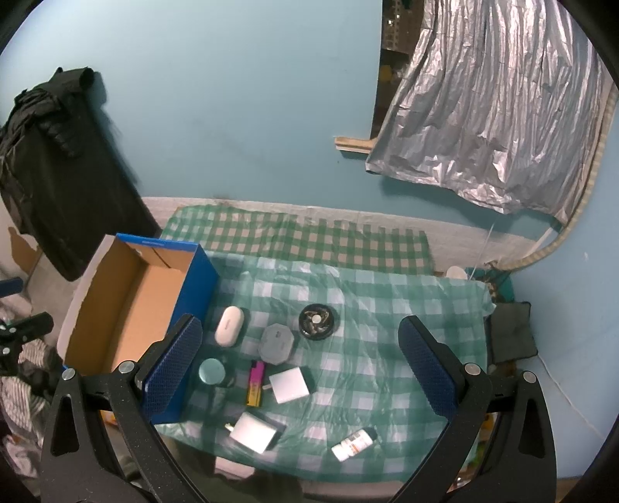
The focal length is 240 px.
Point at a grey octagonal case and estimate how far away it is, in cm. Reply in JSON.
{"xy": [276, 343], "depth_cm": 36.3}
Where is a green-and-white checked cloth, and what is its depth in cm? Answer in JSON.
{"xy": [387, 310], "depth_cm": 40.6}
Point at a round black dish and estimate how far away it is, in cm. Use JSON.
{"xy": [317, 322], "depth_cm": 37.4}
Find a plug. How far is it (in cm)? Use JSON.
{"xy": [253, 431], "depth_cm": 27.1}
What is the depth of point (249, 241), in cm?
94.2
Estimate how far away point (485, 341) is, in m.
0.336
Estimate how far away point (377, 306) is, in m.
0.412
